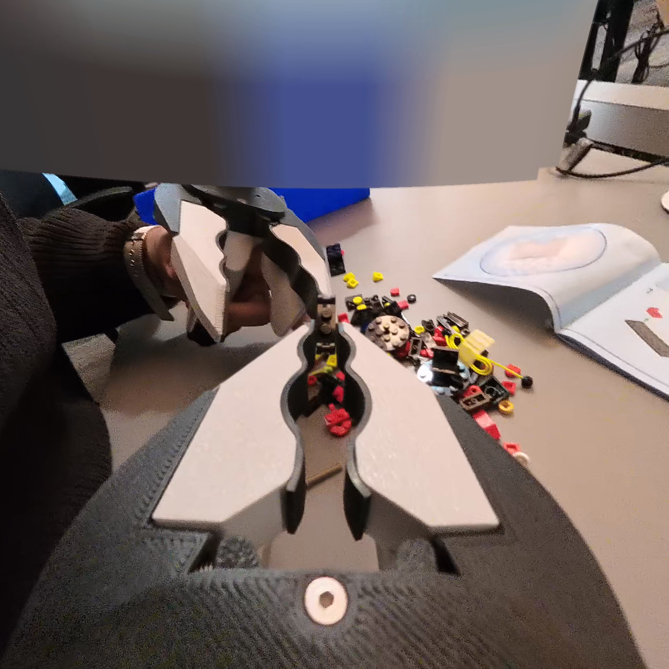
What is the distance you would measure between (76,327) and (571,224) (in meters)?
0.461

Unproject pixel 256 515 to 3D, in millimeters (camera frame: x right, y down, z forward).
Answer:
(-15, 34, 64)

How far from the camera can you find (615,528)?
0.156m

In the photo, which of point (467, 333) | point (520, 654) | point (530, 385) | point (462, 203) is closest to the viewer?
point (520, 654)

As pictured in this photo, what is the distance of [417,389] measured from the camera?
0.096m

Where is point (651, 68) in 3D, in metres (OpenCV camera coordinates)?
(2.035, -1.698, 2.428)

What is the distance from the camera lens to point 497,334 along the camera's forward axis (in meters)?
0.257

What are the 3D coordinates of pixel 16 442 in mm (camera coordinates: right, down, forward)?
(-176, 60, 190)

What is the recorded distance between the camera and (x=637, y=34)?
103.01 inches

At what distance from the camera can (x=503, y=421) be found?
20.6 centimetres

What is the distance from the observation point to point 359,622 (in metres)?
0.045

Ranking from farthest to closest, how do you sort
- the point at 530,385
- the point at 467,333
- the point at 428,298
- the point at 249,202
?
the point at 428,298, the point at 467,333, the point at 249,202, the point at 530,385

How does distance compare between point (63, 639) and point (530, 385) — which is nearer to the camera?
point (63, 639)

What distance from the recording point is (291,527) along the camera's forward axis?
0.261 feet

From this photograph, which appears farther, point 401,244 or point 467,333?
point 401,244

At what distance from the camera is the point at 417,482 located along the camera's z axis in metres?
0.070

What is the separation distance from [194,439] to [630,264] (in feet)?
0.997

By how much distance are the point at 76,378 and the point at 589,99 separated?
0.733 meters

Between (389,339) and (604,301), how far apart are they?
14.9 centimetres

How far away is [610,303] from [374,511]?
0.257m

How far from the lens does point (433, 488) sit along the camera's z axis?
2.70 inches

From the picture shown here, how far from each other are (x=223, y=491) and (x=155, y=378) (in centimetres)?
28.7
